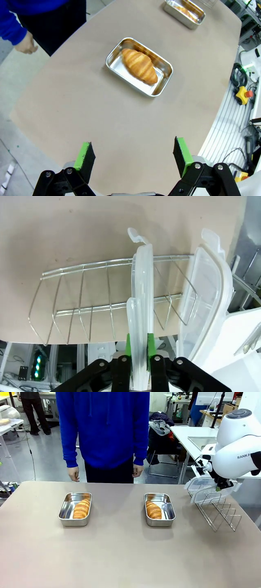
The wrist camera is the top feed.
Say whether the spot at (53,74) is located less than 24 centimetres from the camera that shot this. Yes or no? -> No.
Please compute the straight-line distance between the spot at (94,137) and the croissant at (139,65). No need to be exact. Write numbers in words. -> Twenty-five centimetres.
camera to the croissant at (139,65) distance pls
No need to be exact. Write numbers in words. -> Forty-four centimetres.
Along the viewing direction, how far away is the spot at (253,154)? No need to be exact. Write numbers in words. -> Sixty centimetres.
